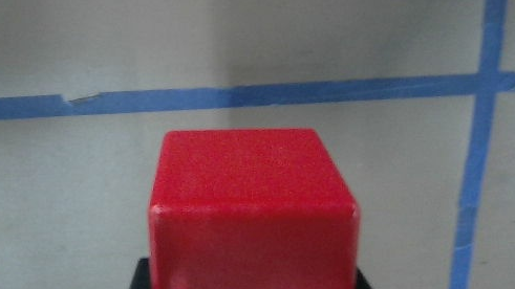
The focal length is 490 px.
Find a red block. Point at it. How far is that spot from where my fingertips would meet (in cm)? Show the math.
Where the fingertips would meet: at (243, 282), depth ≈ 16.0 cm
Red block: at (255, 214), depth ≈ 11.6 cm
Ahead = object depth − fingertip depth = 11.6 − 16.0 = -4.4 cm
Right of the fingertips ≈ 0.0 cm
Down from the fingertips ≈ -3.2 cm
Straight-line distance = √(ahead² + right² + down²) = √((-4.4)² + 0.0² + (-3.2)²) = 5.4 cm
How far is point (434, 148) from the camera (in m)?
0.229
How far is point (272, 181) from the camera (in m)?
0.127
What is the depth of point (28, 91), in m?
0.211
